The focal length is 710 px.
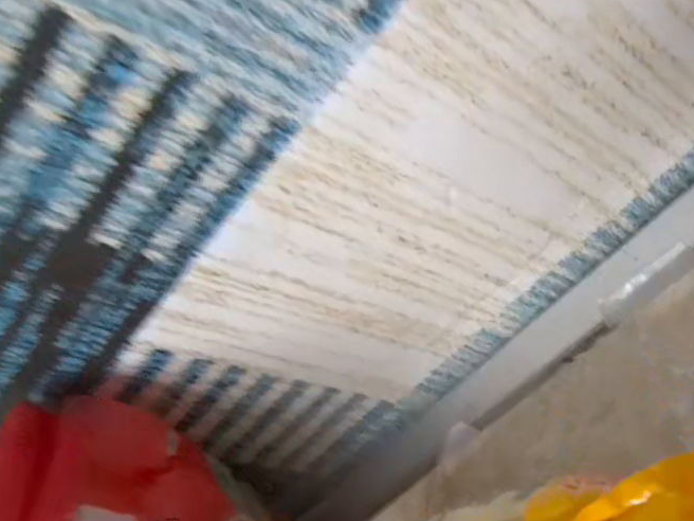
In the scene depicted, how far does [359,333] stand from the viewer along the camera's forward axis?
0.969ft

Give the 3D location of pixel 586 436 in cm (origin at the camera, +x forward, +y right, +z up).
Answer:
(22.9, 7.9, -5.6)

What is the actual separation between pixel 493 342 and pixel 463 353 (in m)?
0.01

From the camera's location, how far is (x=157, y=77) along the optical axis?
207 mm

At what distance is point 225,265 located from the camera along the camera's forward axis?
0.858 ft

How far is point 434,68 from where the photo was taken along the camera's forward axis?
20.5 cm

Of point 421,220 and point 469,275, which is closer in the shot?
point 421,220

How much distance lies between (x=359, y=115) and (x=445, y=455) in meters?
0.14

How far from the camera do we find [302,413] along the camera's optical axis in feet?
1.11

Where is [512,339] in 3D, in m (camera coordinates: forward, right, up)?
(0.293, 0.069, -0.031)

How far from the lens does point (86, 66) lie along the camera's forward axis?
204mm

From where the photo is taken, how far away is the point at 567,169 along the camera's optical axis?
0.770ft

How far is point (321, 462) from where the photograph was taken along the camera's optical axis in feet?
1.21

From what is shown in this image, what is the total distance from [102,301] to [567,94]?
163mm

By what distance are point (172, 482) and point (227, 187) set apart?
4.37 inches

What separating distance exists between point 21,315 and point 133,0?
0.12 meters

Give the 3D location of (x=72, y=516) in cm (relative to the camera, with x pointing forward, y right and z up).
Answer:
(26.4, -7.9, -7.6)

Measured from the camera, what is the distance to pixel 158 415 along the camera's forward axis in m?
0.33

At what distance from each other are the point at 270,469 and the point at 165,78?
213mm

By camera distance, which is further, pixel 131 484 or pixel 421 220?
pixel 131 484
